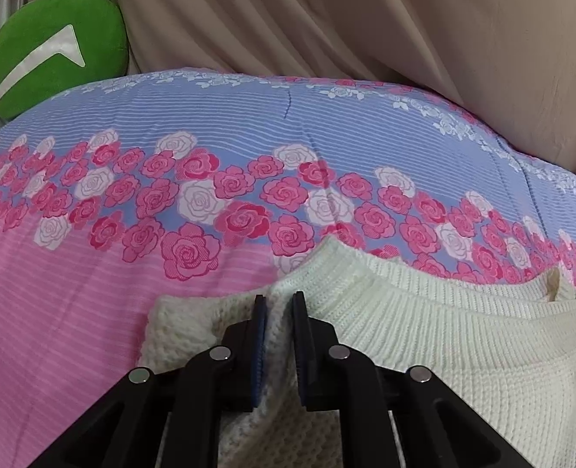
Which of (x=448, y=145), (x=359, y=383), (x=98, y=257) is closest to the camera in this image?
(x=359, y=383)

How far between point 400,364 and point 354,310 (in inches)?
1.52

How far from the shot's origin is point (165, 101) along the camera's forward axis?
24.1 cm

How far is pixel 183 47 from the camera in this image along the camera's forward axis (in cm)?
35.8

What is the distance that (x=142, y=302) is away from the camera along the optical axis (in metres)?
0.122

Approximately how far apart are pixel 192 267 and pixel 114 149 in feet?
0.495

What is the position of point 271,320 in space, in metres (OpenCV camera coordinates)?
(-0.007, 0.036, 0.108)

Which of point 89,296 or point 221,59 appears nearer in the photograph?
point 89,296

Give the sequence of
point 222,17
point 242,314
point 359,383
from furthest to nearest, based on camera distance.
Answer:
point 222,17 > point 242,314 > point 359,383

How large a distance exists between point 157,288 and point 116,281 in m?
0.027

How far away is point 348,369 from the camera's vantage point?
6.9 cm

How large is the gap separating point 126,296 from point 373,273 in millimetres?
141

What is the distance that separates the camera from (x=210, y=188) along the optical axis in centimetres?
17.9

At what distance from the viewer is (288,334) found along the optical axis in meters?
0.105

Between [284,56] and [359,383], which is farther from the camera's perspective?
[284,56]

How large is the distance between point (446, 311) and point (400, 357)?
47 millimetres

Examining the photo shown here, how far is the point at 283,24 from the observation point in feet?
1.067

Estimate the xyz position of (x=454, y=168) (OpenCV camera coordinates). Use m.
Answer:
(0.181, -0.071, 0.243)

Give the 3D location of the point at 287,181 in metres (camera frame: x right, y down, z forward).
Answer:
(0.000, -0.039, 0.197)

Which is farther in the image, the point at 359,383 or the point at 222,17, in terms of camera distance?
the point at 222,17

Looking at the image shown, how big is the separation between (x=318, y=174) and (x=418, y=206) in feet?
0.283

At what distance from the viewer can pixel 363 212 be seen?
7.39 inches

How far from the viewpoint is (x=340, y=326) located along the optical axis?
127 mm
